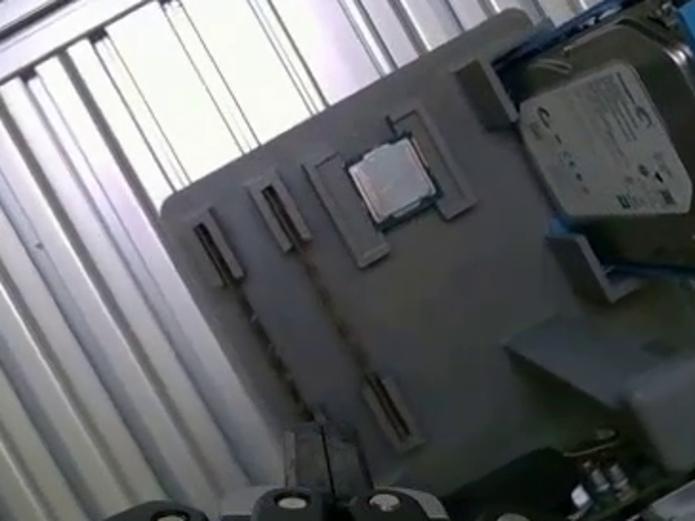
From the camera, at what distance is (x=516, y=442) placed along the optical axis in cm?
38.9

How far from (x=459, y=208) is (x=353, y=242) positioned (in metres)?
0.054

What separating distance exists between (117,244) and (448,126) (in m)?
0.173

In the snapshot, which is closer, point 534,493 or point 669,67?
point 669,67

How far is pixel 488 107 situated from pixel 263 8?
0.120 m

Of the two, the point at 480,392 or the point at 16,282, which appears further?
the point at 480,392

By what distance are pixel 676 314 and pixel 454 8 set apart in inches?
7.45

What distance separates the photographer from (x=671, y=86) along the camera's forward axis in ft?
0.803

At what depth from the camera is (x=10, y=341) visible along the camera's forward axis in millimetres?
361

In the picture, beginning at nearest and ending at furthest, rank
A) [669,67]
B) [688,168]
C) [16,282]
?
[669,67] → [688,168] → [16,282]

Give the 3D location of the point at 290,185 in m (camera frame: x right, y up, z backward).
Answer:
(-0.028, 0.037, -0.363)

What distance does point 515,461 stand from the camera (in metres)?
0.365

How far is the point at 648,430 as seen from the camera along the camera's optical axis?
0.825 ft

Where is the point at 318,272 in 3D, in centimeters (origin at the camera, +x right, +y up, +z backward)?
(-1.5, -0.6, -36.9)

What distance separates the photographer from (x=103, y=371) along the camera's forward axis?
367 millimetres

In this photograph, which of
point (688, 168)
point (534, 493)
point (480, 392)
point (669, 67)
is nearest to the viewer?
point (669, 67)

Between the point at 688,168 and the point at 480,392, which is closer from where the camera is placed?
the point at 688,168

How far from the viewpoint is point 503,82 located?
35.4cm

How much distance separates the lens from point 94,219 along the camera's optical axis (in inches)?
14.23

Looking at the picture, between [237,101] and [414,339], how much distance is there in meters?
0.146

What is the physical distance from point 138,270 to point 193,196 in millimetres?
47

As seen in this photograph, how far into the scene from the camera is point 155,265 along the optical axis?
36.7 centimetres

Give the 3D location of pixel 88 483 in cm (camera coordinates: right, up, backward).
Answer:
(-12.9, -11.1, -36.9)
